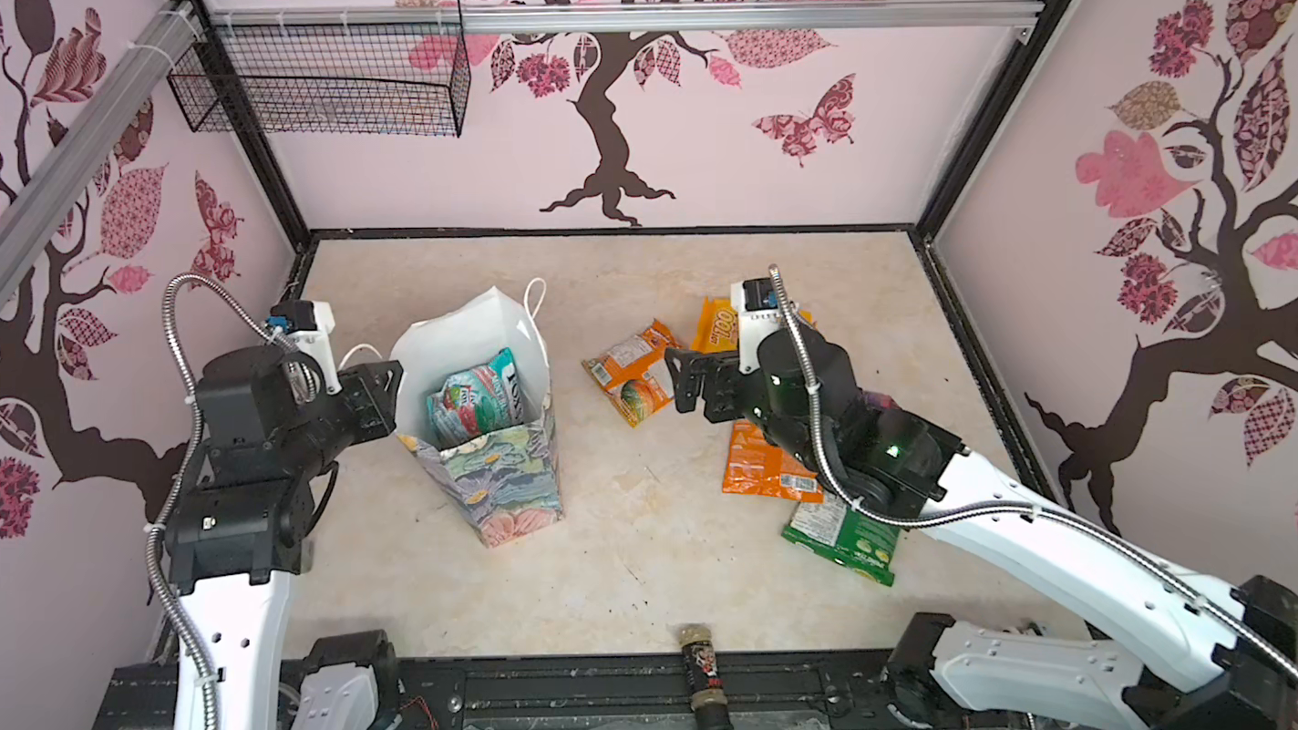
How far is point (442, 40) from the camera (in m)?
0.937
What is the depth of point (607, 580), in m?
0.845
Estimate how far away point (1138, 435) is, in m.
0.820
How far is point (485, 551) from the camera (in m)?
0.861
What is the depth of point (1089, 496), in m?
0.906
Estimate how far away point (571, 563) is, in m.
0.861
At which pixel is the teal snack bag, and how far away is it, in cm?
(489, 401), 88.9 cm
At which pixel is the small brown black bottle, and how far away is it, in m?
(696, 641), 0.767 m
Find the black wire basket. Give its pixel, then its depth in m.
(276, 58), 0.956 m
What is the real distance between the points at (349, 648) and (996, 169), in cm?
117.5
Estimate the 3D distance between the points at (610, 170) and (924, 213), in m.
0.605
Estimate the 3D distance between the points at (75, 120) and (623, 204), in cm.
81.3
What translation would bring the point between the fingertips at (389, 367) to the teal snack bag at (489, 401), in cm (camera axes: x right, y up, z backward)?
7.9, -6.6, -18.1
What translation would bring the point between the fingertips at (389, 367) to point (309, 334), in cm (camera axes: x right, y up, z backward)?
-4.3, 4.2, 10.1
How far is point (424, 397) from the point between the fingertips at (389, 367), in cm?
13.5
